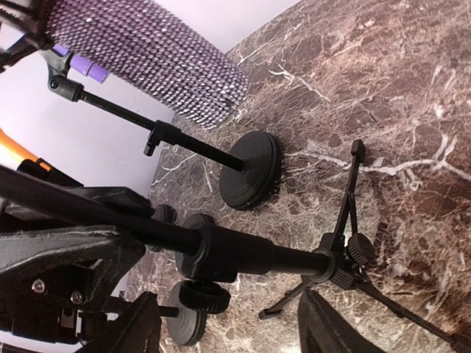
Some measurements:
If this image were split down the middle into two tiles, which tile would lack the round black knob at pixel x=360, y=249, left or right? left
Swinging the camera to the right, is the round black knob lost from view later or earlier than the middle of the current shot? later
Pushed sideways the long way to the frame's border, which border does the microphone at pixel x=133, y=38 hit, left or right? right
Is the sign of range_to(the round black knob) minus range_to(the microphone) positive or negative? positive
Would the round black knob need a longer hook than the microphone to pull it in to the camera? yes
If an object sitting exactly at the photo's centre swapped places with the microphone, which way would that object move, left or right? left
